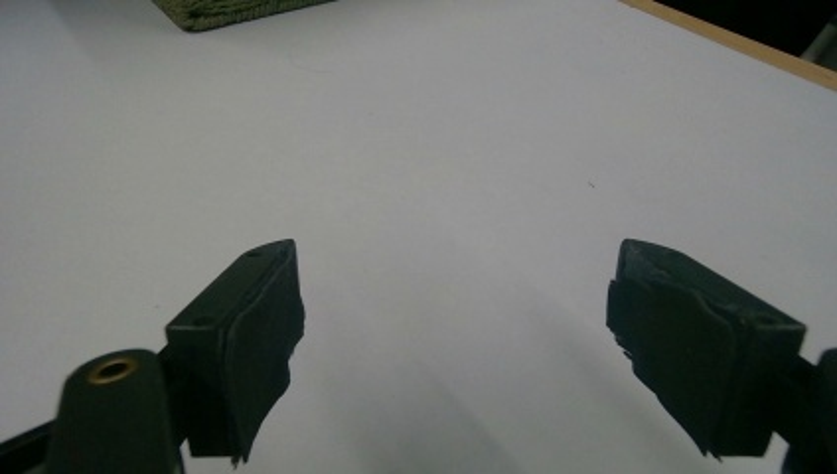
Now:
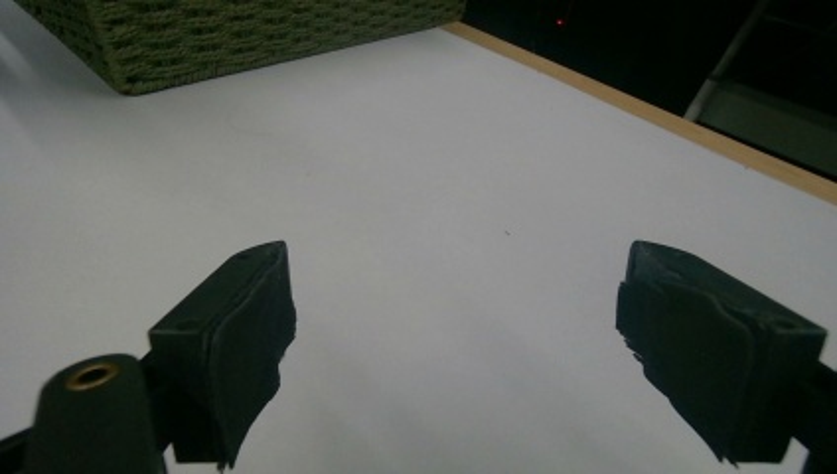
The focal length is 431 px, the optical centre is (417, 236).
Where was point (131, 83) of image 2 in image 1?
[193, 19]
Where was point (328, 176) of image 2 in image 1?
[392, 117]
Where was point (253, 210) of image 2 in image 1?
[313, 150]
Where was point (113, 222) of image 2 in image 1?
[173, 157]
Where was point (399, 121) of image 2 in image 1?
[470, 60]
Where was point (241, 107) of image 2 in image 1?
[303, 44]
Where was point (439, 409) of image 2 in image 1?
[510, 374]
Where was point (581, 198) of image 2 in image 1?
[680, 149]
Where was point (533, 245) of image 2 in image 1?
[622, 200]
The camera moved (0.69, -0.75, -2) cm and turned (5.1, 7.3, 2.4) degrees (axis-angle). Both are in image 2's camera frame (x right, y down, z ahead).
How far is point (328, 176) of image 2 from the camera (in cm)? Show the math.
In image 1: (392, 117)
Lens distortion: small
Without the rotation = (392, 117) rotated by (-5.1, -7.3, -2.4) degrees = (333, 158)
Shift in y = 158 - 176 = -18 px
Pixels from centre = 158 - 236 = -78 px
Depth = (focal length · move down - pixels from centre · move ahead) / shift = (431 · (-0.75) - (-78) · (-2)) / (-18) = (-323.25 - 156) / (-18) = -479.25 / (-18) = 26.6 cm
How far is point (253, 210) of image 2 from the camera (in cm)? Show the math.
In image 1: (313, 150)
Lens distortion: small
Without the rotation = (313, 150) rotated by (-5.1, -7.3, -2.4) degrees = (252, 192)
Shift in y = 192 - 210 = -18 px
Pixels from centre = 192 - 236 = -44 px
Depth = (focal length · move down - pixels from centre · move ahead) / shift = (431 · (-0.75) - (-44) · (-2)) / (-18) = (-323.25 - 88) / (-18) = -411.25 / (-18) = 22.8 cm
